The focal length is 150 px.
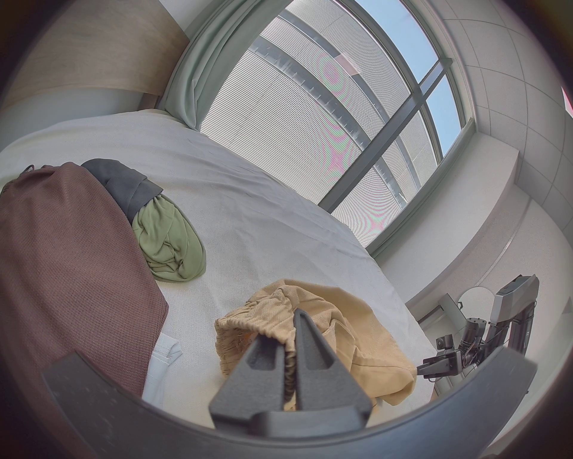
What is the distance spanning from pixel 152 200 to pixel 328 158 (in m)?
1.368

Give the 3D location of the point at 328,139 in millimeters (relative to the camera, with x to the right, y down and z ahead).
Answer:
(352, -763, 1164)

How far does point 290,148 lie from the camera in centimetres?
113.5

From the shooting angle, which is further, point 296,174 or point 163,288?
point 296,174

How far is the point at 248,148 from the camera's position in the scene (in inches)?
41.07

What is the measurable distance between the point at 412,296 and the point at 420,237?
730 millimetres

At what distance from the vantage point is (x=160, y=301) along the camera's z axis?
133 millimetres

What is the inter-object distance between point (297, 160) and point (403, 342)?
4.366 feet

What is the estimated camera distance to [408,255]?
1629 mm

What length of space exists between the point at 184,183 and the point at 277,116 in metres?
0.956

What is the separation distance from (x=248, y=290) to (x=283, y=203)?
0.566 m

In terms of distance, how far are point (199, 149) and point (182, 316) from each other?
0.655 m

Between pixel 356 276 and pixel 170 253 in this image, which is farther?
pixel 356 276

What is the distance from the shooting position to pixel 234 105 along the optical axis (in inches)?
32.38

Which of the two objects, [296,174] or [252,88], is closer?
[252,88]

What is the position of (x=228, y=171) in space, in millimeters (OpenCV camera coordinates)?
(-235, -238, 586)

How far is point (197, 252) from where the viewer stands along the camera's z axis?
0.204m

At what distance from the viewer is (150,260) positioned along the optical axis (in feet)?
0.502

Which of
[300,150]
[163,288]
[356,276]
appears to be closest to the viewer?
[163,288]

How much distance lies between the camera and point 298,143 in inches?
44.33

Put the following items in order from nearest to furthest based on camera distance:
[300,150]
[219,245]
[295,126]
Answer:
[219,245] < [295,126] < [300,150]

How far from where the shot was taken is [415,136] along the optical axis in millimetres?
1208

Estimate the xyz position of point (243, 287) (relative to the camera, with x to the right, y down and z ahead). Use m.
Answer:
(-0.071, 0.096, 0.245)
